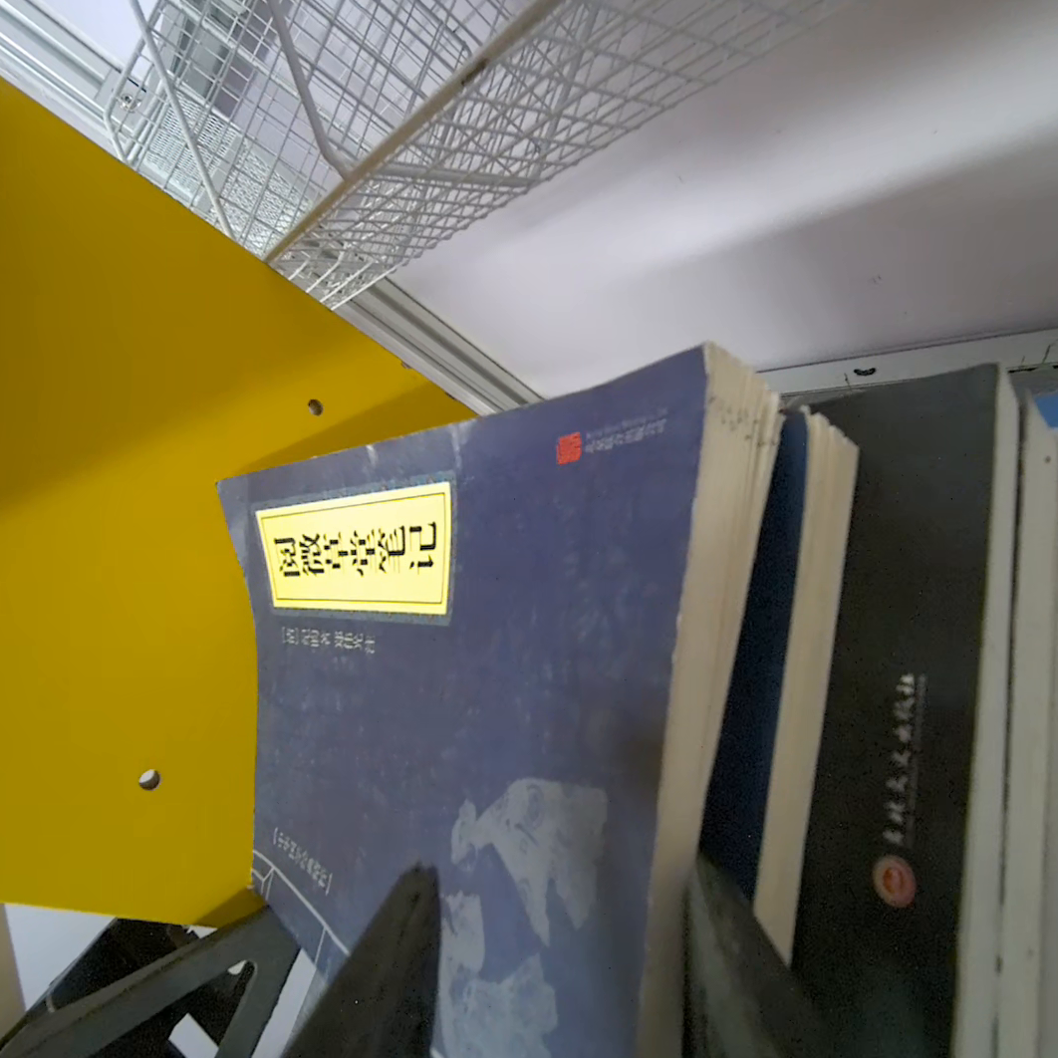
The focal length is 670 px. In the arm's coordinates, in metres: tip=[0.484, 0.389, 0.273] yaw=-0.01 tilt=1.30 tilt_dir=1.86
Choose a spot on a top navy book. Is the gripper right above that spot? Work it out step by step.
Top navy book: at (501, 618)
Spot straight below the gripper: (599, 914)
Offset right in the image ≈ -0.017 m
Offset up in the image ≈ 0.053 m
Image right, in the arm's axes = (cos(yaw), sin(yaw)) = (cos(-0.01), sin(-0.01)) = (1.000, -0.010)
Image up, in the arm's axes = (-sin(yaw), cos(yaw)) = (0.010, 1.000)
Move = offset right · image right + offset up · image up = -0.017 · (1.000, -0.010) + 0.053 · (0.010, 1.000) = (-0.016, 0.053) m
Goal = tip + move = (0.484, 0.389) + (-0.016, 0.053) = (0.468, 0.442) m
Length of the move = √((-0.016)² + 0.053²) = 0.055 m
Lined up (within 0.02 m)? 0.055 ≥ 0.02, so no
